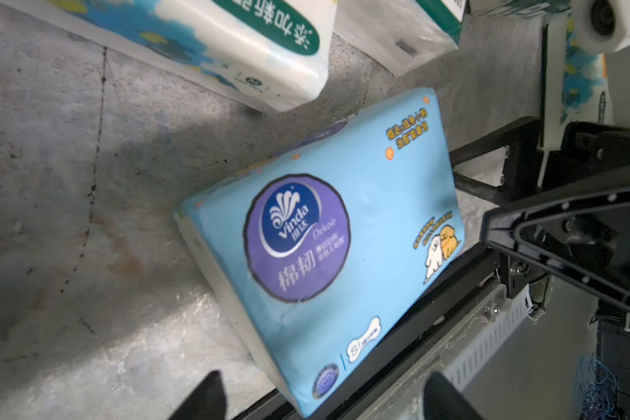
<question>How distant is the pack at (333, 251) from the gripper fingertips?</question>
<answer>Distance is 48mm.</answer>
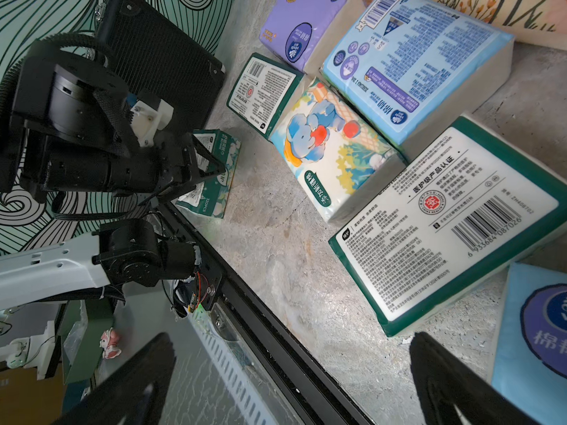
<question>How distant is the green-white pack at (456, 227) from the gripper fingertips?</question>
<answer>Distance is 143mm.</answer>
